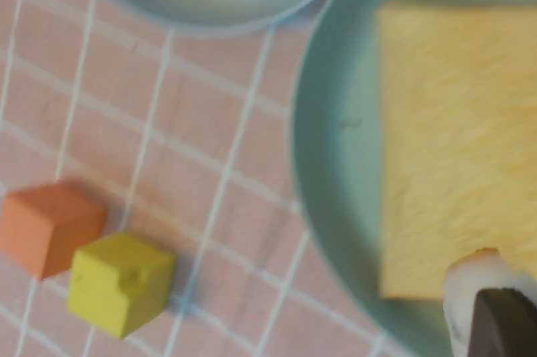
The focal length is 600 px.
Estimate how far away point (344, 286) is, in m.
0.24
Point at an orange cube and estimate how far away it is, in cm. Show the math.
Position in the image: (54, 219)
Edges: (25, 269), (69, 186)
Span in pixels = √((69 − 25)² + (269 − 186)²) = 94 px
Real span ≈ 4.8 cm
Depth = focal length × real span ÷ span in pixels = 600 × 4.8 ÷ 94 = 30.6 cm
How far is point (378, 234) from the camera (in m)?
0.26
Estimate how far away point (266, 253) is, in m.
0.29
